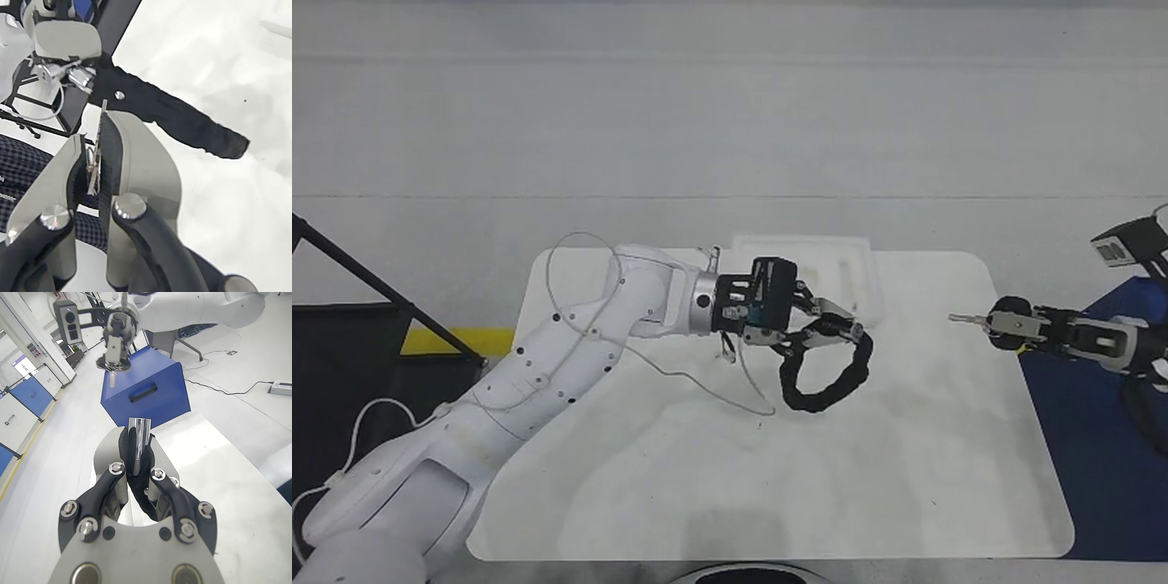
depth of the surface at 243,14 582 mm.
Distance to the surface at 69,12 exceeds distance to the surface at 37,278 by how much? 199 mm.
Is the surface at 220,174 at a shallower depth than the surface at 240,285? No.
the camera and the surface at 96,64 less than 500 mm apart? Yes.
